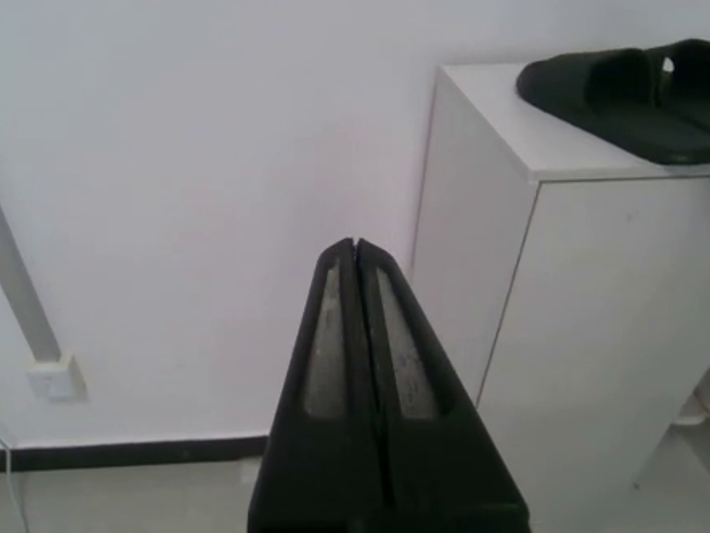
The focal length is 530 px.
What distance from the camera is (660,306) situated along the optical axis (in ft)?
1.503

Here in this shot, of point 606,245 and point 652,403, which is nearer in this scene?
point 606,245

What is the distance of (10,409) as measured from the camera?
791 millimetres

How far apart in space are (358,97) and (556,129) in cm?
22.8

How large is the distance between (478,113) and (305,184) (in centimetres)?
24.0

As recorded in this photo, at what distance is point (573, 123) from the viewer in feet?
1.404

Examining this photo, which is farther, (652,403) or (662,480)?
(662,480)

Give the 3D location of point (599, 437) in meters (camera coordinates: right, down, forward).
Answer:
(0.257, 0.181, 0.575)

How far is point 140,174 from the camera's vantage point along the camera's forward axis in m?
0.589

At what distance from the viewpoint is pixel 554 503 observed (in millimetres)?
662

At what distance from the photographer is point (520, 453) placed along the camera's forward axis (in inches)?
22.30

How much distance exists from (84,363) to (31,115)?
1.243 ft

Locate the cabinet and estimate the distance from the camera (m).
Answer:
(604, 306), 0.445 m

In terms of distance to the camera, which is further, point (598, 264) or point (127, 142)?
point (127, 142)

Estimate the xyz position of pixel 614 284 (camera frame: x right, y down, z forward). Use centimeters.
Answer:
(20.1, 1.4, 42.9)

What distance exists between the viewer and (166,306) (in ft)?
2.316

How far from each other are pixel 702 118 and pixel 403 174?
30.0cm

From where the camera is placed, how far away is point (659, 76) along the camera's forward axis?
17.64 inches
